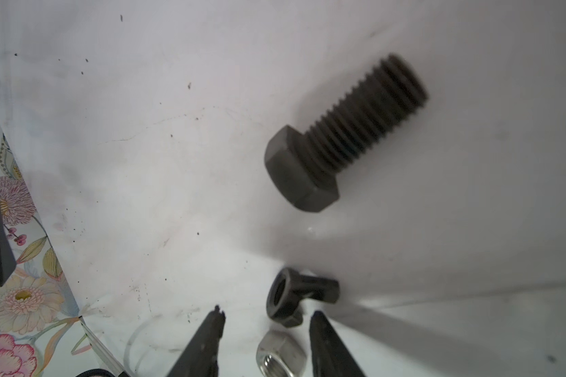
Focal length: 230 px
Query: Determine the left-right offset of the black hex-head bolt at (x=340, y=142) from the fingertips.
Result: 20 millimeters right
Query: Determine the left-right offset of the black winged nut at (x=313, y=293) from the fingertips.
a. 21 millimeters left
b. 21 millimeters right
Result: b. 21 millimeters right
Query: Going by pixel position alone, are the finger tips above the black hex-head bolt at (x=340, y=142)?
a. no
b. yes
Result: a. no
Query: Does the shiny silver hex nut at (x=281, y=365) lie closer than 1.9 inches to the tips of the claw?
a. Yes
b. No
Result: a. Yes
